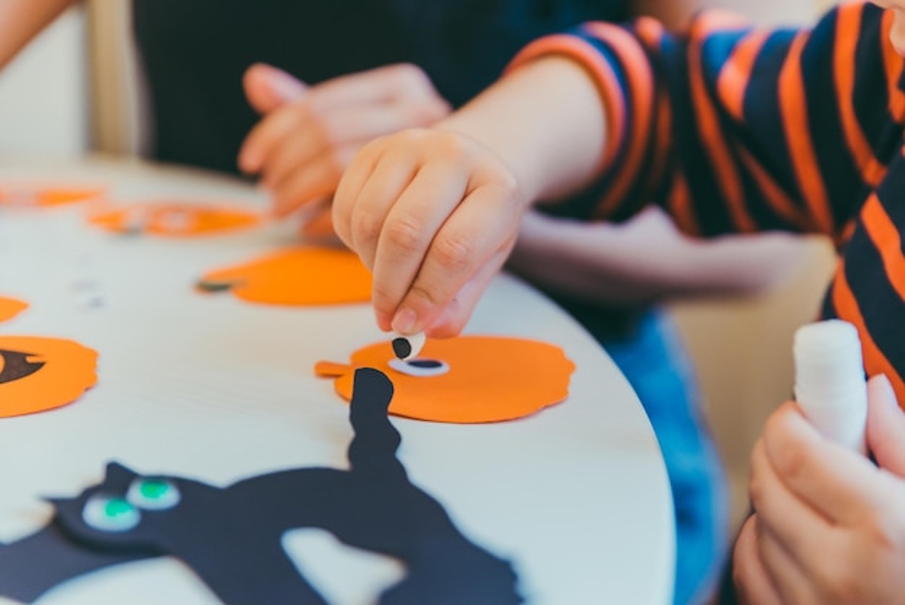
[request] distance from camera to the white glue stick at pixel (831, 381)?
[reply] around 47.5 cm
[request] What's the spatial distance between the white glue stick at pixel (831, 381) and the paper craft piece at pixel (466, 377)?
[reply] around 15.7 cm
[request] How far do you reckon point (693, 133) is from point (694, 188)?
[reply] around 3.1 cm
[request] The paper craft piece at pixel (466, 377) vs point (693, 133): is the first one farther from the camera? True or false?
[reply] false
